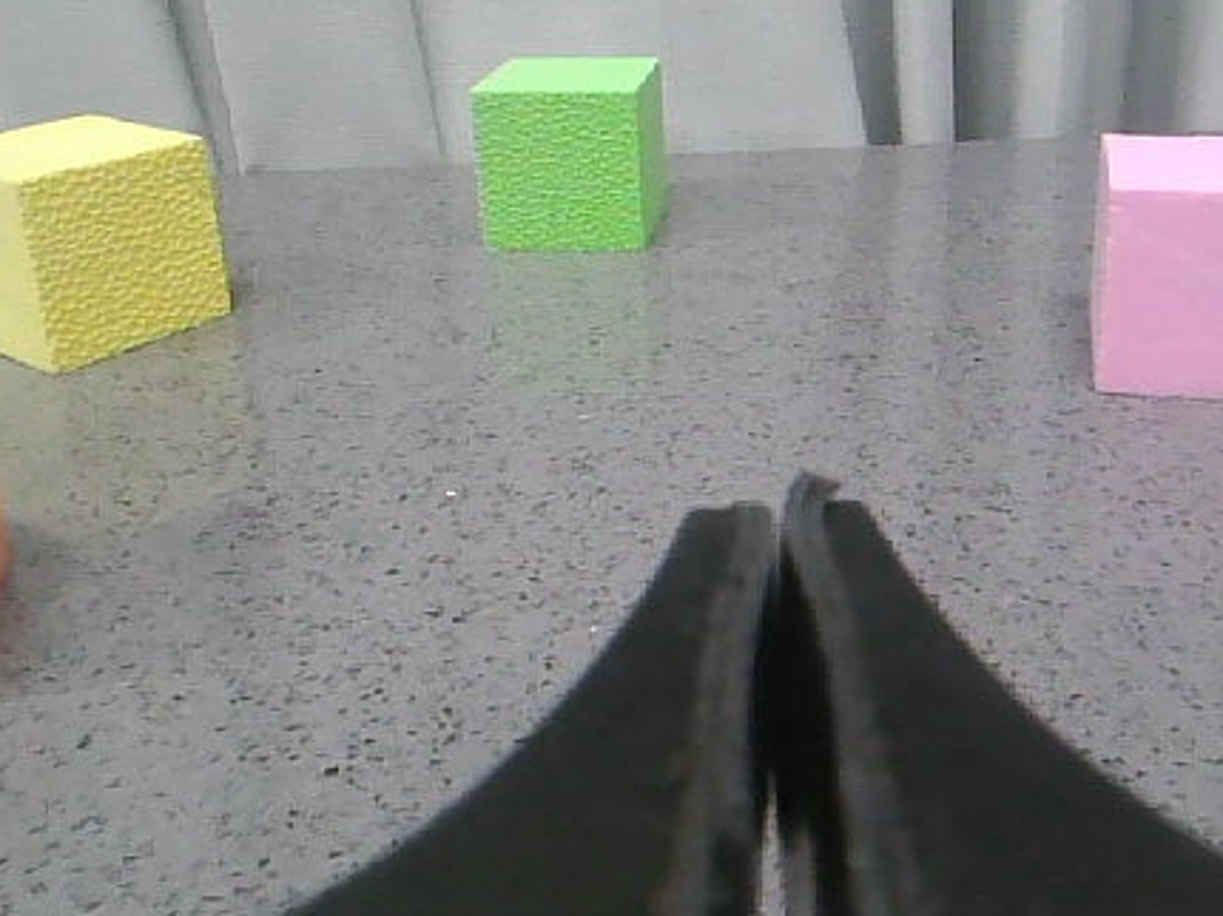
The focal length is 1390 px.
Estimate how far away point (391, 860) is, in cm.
6.7
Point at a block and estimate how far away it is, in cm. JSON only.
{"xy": [72, 229], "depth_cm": 40.9}
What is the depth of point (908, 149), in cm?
64.7
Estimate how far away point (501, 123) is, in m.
0.498
